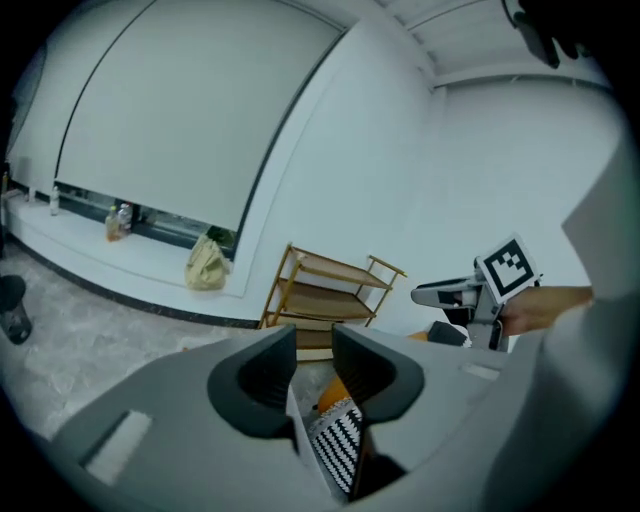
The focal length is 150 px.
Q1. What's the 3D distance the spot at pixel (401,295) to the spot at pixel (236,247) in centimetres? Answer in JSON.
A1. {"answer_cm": 115.9}

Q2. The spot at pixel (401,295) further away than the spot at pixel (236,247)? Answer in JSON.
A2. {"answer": true}

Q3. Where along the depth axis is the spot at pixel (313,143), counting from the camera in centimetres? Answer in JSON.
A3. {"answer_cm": 73.0}

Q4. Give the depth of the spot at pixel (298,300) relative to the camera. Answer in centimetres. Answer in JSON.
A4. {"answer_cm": 78.6}

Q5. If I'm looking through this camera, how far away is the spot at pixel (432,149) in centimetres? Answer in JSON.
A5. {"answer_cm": 95.0}

